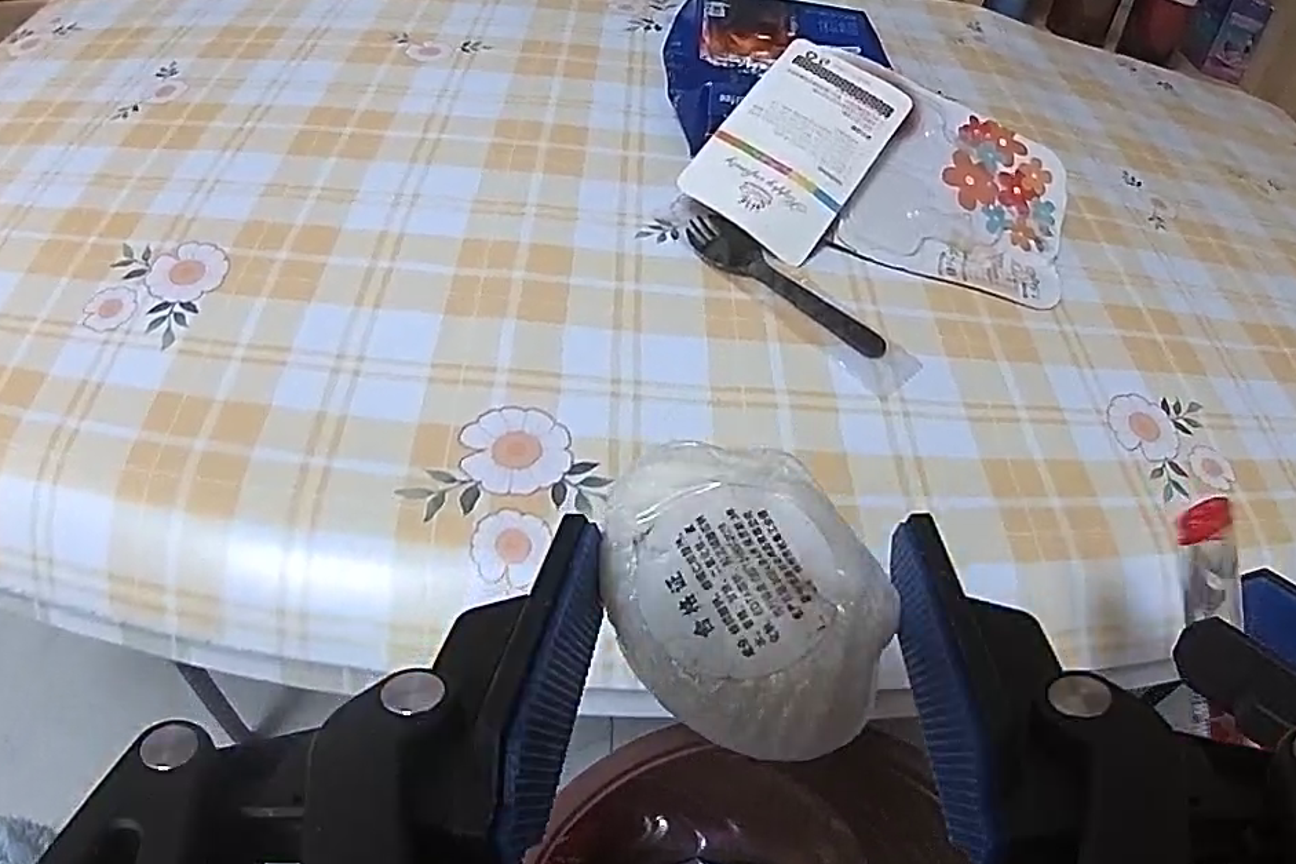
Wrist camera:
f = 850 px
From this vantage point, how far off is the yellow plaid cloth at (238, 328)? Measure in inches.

It's about 11.4 inches away.

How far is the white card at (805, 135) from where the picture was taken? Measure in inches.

Close to 15.5 inches.

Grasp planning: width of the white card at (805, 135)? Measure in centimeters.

6.8 centimeters, roughly.

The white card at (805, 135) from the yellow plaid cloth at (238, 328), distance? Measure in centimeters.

approx 26.4 centimeters

